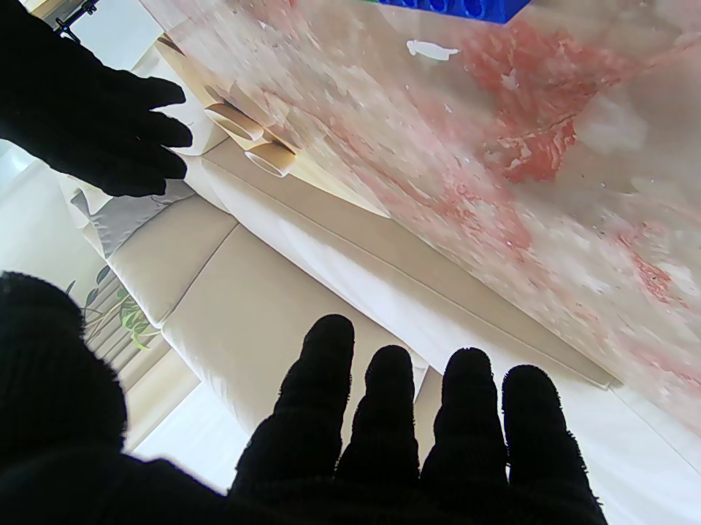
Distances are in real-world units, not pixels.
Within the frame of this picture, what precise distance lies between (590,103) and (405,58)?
11.7cm

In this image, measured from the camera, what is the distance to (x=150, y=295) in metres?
0.650

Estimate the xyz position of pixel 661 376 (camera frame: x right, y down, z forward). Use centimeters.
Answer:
(26.0, 9.6, 32.6)

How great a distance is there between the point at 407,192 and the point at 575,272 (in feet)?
0.623

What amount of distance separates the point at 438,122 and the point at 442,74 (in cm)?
4.7

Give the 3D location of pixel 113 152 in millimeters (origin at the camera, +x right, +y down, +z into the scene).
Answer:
(-143, -66, 242)

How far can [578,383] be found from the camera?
1.410ft

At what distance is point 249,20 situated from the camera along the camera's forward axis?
0.383m

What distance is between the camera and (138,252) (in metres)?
0.703

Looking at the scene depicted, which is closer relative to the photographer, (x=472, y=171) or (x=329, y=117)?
(x=472, y=171)

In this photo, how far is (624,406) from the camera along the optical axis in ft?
1.325

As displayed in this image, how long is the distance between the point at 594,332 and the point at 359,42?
31.3 centimetres

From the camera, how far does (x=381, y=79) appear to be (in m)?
0.288

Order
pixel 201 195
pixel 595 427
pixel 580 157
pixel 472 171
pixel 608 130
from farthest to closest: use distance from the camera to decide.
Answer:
1. pixel 201 195
2. pixel 595 427
3. pixel 472 171
4. pixel 580 157
5. pixel 608 130

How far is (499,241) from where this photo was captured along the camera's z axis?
35.6cm

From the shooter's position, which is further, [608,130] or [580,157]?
[580,157]

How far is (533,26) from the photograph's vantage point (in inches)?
6.48

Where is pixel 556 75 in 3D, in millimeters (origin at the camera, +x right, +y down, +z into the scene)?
(90, -82, 175)

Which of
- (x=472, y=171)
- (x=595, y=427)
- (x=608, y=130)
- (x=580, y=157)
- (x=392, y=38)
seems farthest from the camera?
(x=595, y=427)

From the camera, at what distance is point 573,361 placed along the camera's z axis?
435 millimetres

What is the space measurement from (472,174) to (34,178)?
1013 millimetres

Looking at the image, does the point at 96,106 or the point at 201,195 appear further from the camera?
the point at 201,195

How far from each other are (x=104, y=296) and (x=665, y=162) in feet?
2.500
